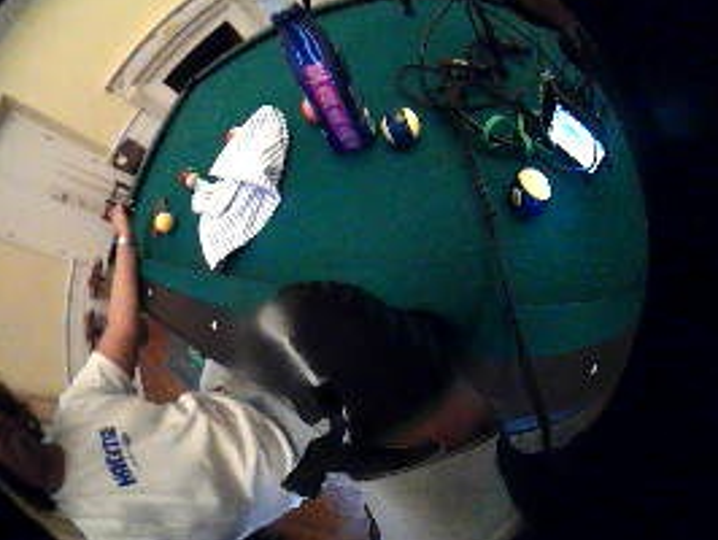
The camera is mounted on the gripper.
the spot at pixel column 282, row 160 z-depth: 32 cm.
the spot at pixel column 249, row 144 z-depth: 32 cm.
the spot at pixel column 454, row 201 z-depth: 27 cm.
the spot at pixel column 225, row 74 z-depth: 59 cm.
the spot at pixel column 198, row 233 z-depth: 37 cm.
